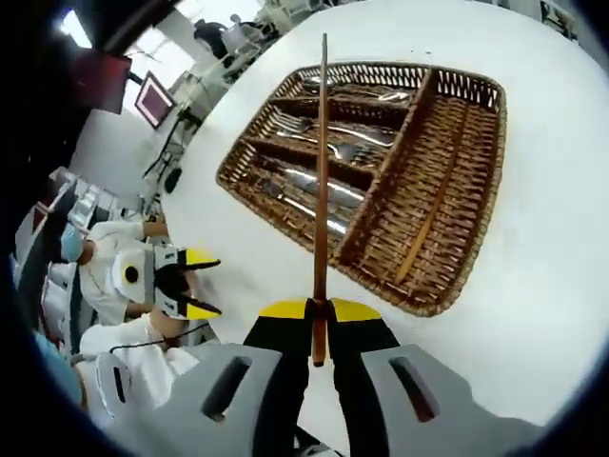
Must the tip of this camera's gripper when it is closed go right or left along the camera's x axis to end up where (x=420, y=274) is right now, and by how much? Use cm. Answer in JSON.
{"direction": "right", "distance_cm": 7.7}

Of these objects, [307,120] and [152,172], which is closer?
[307,120]

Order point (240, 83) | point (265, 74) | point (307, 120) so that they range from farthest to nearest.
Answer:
point (240, 83), point (265, 74), point (307, 120)

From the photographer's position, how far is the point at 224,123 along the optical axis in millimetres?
504

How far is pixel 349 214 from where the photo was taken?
7.98 inches

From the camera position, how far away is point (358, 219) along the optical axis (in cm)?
15.4

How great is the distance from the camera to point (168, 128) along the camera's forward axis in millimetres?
609

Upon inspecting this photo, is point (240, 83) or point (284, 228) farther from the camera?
point (240, 83)

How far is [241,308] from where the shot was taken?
0.807 feet

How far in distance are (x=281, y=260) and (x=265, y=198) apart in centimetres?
9.0

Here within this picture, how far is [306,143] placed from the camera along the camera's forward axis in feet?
0.88

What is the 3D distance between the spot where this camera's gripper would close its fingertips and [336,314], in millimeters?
41

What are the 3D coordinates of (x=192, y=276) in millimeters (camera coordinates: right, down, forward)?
(-199, 102, 271)

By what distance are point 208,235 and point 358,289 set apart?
0.956ft

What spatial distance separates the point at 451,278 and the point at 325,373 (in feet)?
0.51

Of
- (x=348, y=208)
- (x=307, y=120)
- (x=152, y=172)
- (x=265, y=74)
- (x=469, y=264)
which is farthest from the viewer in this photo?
(x=152, y=172)

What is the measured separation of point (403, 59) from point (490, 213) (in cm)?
30.8

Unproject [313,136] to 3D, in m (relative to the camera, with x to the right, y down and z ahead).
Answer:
(-0.004, -0.106, 0.268)

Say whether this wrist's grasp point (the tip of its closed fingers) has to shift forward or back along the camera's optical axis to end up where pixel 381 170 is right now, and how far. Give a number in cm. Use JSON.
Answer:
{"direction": "forward", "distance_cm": 2.7}

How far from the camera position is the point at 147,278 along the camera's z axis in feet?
0.64

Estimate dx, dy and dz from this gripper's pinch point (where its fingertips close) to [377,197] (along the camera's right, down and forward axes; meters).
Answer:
(0.039, -0.068, 0.035)

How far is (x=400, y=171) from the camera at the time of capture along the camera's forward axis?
0.18 m

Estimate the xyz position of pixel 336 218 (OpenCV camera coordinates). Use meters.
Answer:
(0.021, 0.005, 0.208)

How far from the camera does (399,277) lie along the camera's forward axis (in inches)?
6.26

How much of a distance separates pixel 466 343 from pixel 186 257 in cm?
30.7

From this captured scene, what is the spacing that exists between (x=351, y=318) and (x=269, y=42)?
161.54 inches

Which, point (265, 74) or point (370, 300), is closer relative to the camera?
point (370, 300)
